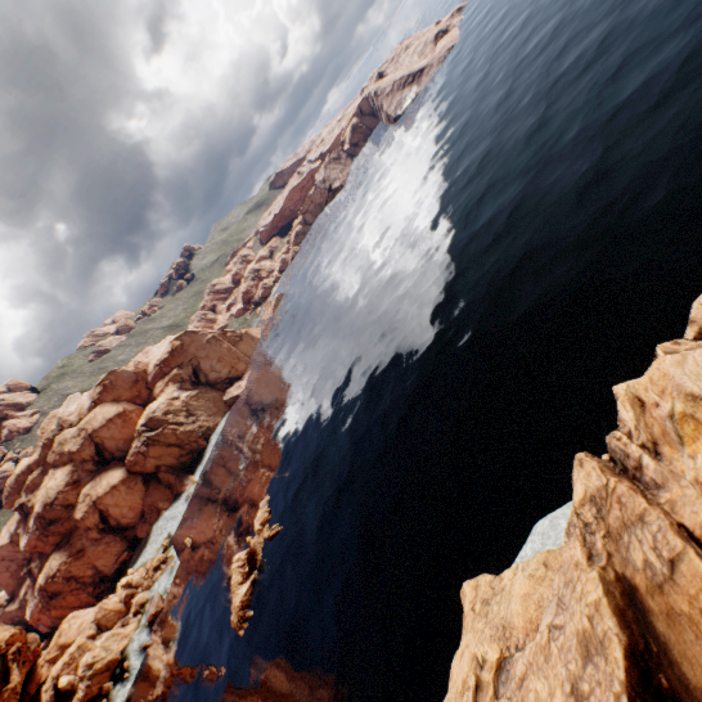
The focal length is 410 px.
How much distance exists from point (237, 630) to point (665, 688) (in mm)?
51092

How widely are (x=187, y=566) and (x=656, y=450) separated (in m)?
79.9

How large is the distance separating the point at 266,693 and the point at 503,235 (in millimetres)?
53852

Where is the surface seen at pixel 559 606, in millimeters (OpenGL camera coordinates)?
(7217, -8756, -13648)

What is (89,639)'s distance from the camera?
7126 cm

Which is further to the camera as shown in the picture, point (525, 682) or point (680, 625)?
point (525, 682)

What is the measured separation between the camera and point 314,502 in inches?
1994

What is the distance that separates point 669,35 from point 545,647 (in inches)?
2356

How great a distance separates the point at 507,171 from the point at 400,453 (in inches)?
1621

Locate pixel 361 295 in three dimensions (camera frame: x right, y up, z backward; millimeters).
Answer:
(2282, 10234, -75028)

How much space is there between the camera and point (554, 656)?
12.4 meters

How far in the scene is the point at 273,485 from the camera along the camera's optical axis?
6250 cm

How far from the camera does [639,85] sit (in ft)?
138

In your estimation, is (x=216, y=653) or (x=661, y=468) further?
(x=216, y=653)

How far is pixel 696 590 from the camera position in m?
8.73

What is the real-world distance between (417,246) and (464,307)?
2364cm

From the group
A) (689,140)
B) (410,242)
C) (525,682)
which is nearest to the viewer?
(525,682)

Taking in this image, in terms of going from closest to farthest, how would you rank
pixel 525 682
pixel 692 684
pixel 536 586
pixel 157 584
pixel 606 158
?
pixel 692 684
pixel 525 682
pixel 536 586
pixel 606 158
pixel 157 584

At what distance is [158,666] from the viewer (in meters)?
61.2

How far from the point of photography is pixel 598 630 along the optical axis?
1054 centimetres

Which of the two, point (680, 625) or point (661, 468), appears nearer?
point (680, 625)

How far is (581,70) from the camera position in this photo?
5387cm

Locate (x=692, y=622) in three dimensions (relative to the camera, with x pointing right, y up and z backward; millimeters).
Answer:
(7715, -6121, -8773)
